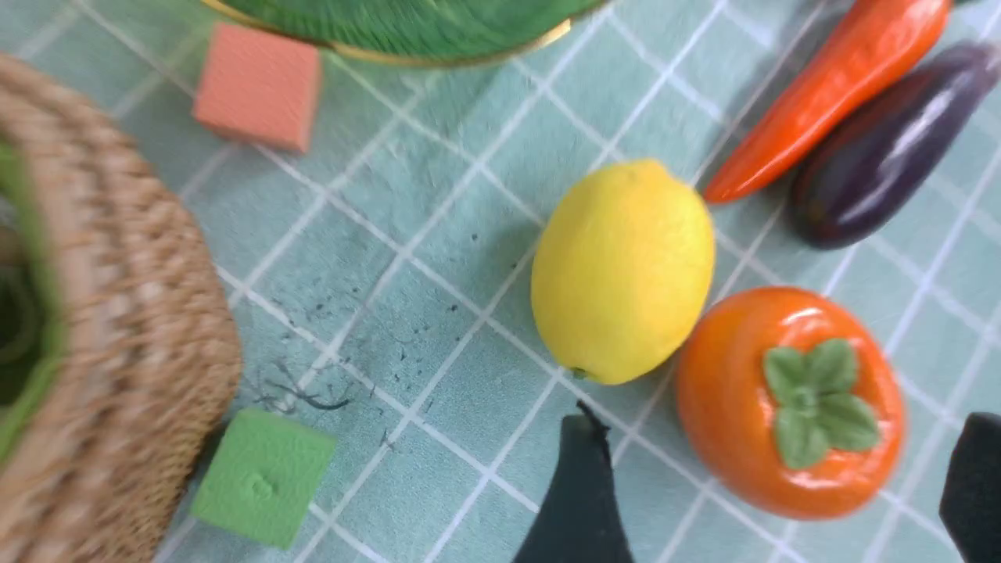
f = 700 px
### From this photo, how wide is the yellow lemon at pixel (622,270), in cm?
6.4

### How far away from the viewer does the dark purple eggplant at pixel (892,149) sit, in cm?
30.1

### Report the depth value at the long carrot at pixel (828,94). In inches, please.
12.4

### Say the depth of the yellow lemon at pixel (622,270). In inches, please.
9.3

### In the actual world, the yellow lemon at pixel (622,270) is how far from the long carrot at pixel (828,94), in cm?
15.3

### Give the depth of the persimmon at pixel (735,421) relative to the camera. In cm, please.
24.8

